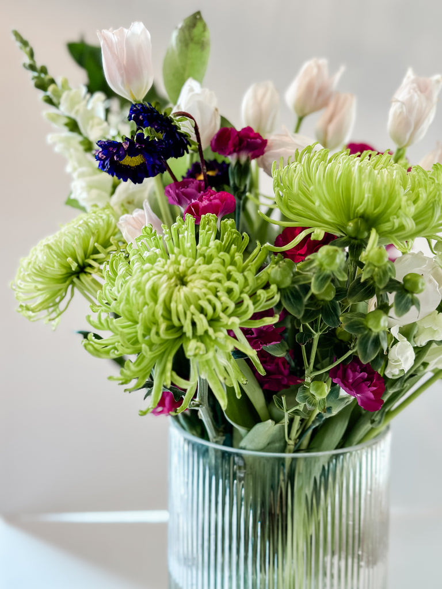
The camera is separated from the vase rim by 69.7 cm.
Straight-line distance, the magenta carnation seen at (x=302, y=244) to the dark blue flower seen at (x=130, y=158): 12.5 cm.
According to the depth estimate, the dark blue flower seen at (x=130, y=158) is 63.4 cm from the camera.
